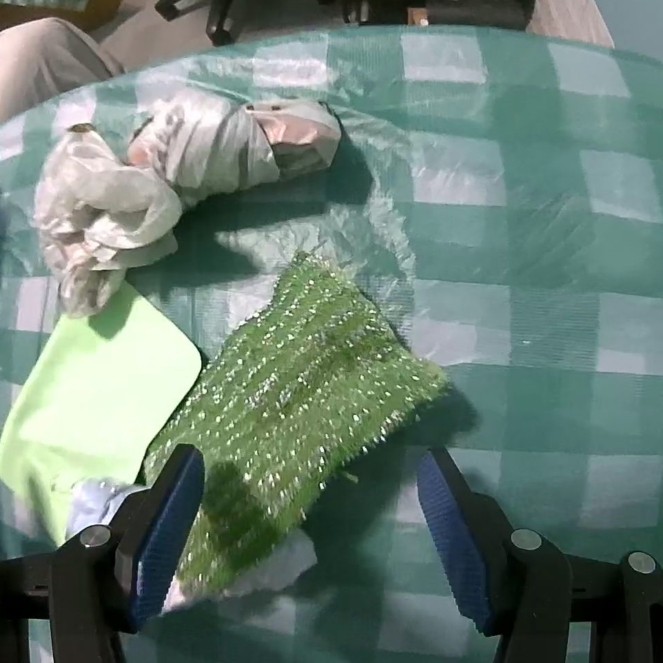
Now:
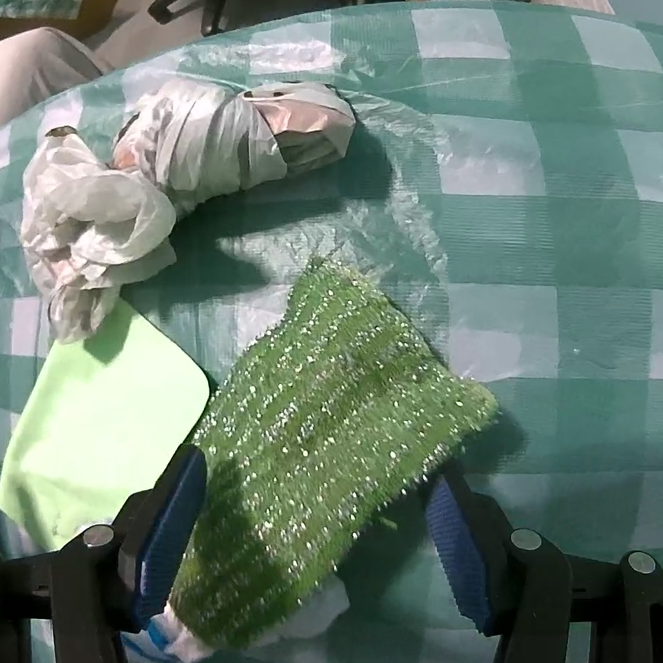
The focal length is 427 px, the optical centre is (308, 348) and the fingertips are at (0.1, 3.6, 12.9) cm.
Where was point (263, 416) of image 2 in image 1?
[248, 385]
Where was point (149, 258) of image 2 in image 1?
[155, 245]
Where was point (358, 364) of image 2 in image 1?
[331, 342]
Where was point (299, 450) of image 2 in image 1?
[278, 414]
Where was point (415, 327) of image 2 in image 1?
[383, 314]
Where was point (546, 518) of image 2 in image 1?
[498, 491]
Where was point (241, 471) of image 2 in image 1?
[226, 433]
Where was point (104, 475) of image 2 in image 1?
[100, 442]
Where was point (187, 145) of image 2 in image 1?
[195, 149]
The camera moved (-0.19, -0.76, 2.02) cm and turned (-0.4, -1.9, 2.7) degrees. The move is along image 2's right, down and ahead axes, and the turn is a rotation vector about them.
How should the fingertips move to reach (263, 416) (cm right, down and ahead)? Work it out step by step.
Same point in image 1: (248, 385)
Lens distortion: small
Corrected for the turn = (248, 385) rotated by (0.4, 1.9, -2.7) degrees = (264, 384)
Disparity in y = 384 - 416 = -32 px
Pixels from centre = 384 - 348 = 36 px
Depth = (focal length * move down - pixels from centre * move ahead) / disparity = (427 * (-0.76) - 36 * 2.02) / (-32) = (-324.52 - 72.72) / (-32) = -397.24 / (-32) = 12.4 cm
Right of the camera = (x - centre x) * depth / focal length = (263 - 308) * 12.4 / 427 = -1.3 cm
Down from the camera = (y - centre y) * depth / focal length = (416 - 348) * 12.4 / 427 = 2.0 cm
Offset = (right, down, depth) - fingertips = (-1.3, 2.0, 12.4) - (0.1, 3.6, 12.9) = (-1.4, -1.6, -0.5) cm
Would closing now pinch that exact spot? maybe
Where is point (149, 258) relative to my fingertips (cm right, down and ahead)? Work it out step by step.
Same point in image 1: (155, 245)
Lens distortion: too large to triangulate
Depth by eye ≈ 14.3 cm
Right of the camera ≈ -5.7 cm
Down from the camera ≈ -3.3 cm
Offset = (right, down, depth) - fingertips = (-5.7, -3.3, 14.3) - (0.1, 3.6, 12.9) = (-5.8, -6.9, 1.4) cm
Would closing now pinch that exact spot? no
